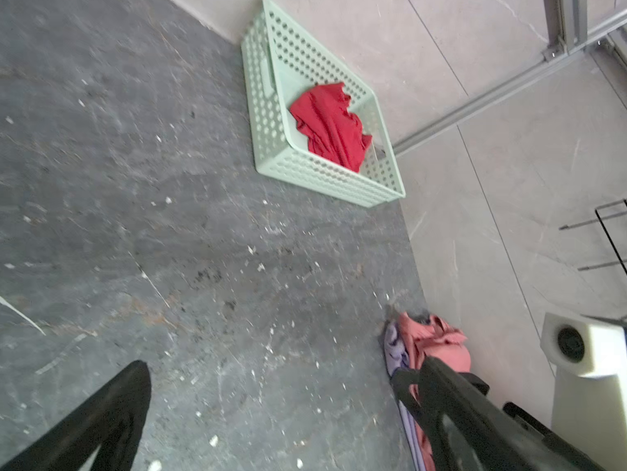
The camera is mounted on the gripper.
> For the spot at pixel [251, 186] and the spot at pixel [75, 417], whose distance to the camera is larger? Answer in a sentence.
Looking at the spot at pixel [251, 186] and the spot at pixel [75, 417], the one further back is the spot at pixel [251, 186].
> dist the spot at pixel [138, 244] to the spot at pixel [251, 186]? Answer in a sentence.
As the crow flies, the spot at pixel [138, 244] to the spot at pixel [251, 186] is 0.168m.
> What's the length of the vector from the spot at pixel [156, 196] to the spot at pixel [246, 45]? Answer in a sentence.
Going straight from the spot at pixel [156, 196] to the spot at pixel [246, 45] covers 0.303m.
